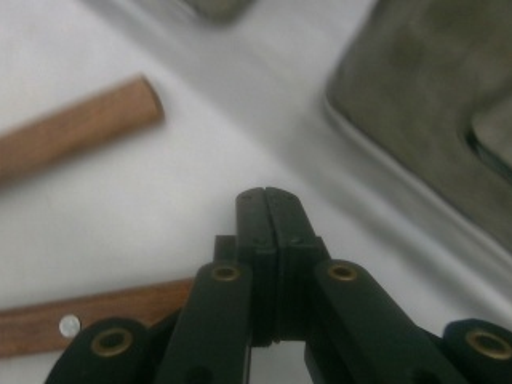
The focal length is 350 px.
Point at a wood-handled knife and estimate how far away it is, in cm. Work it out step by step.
Pixel: (37, 328)
Edges: (40, 306), (47, 351)
Apparent size = √((47 - 40)² + (351 - 306)²) = 46 px
Actual size ≈ 1.3 cm
Depth = focal length × actual size / apparent size = 350 × 1.3 / 46 = 9.9 cm
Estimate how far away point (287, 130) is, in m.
0.121
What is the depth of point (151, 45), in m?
0.125
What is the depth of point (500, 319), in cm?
11.2
